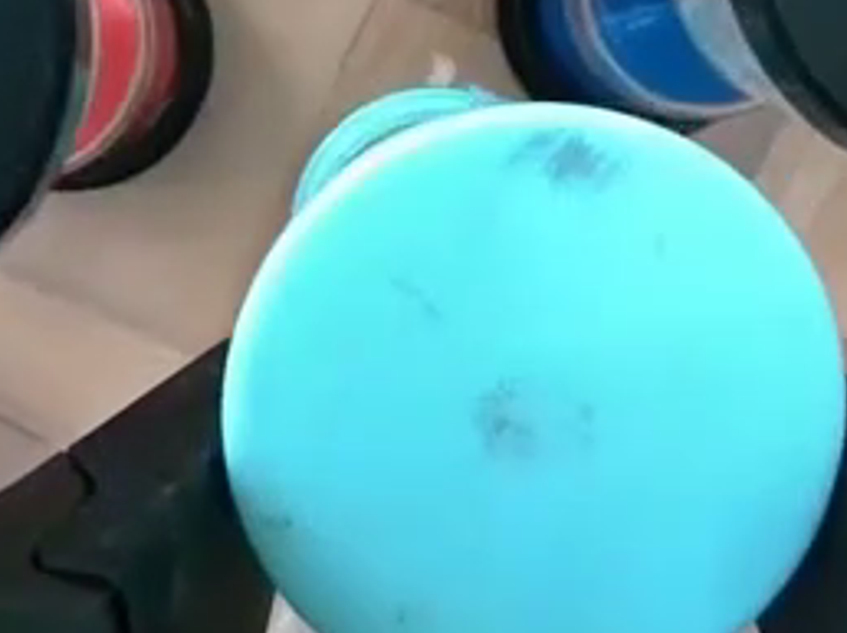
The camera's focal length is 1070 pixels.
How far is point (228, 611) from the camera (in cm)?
8.5
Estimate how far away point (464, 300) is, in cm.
7.6
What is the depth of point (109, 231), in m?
0.181
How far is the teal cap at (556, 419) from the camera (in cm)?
7.9
